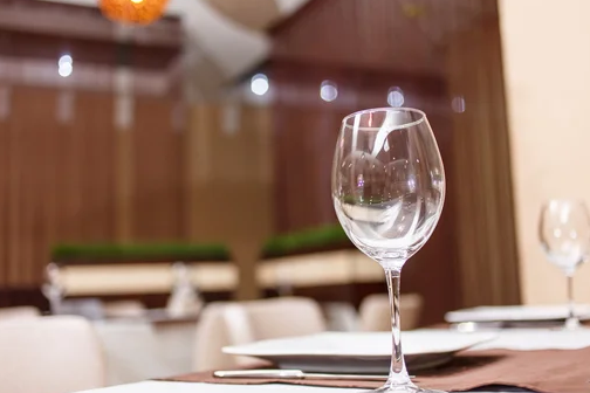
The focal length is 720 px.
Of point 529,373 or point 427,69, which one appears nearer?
point 529,373

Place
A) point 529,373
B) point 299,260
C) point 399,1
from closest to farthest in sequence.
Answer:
point 529,373
point 399,1
point 299,260

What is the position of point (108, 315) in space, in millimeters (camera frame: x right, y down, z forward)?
(-913, 581, 3488)

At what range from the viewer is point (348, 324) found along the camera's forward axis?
4.76 m

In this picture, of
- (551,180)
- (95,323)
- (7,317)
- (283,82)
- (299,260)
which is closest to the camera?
(551,180)

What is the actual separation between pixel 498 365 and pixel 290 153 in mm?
6439

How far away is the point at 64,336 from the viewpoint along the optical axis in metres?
1.06

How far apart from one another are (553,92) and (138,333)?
5.88 ft

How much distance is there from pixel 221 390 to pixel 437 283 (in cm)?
391

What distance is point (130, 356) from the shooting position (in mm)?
2834

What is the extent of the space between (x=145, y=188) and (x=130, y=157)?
1.15 ft

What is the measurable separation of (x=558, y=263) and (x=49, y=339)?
86cm

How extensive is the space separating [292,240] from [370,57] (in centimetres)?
180

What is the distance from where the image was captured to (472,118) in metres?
3.95

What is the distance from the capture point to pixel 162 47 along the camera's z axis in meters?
7.21

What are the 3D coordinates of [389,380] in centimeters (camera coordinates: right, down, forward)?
(8, 15, 58)

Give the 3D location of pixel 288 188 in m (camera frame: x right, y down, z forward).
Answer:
(-0.07, -0.08, 7.29)

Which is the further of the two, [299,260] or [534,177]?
[299,260]

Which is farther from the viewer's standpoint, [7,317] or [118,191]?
[118,191]

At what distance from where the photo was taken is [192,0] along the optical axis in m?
6.67

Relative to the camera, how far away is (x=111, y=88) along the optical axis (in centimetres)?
716

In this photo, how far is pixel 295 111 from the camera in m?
7.01

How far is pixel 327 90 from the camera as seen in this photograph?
6.25m
